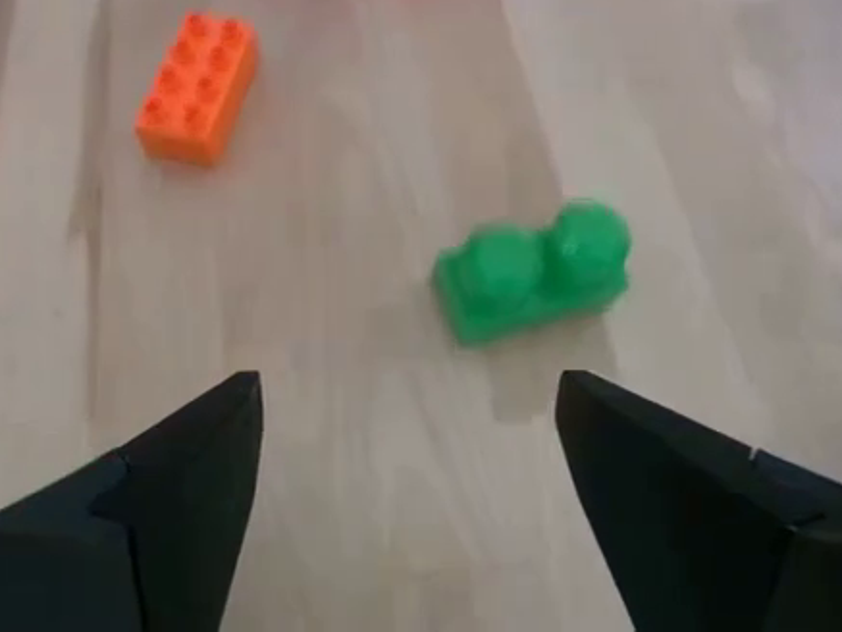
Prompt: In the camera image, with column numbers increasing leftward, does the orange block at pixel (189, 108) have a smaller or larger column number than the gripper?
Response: Larger

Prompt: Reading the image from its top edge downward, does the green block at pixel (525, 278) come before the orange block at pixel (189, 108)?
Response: No

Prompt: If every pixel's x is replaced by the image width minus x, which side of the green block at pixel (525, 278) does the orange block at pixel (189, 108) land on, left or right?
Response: Right

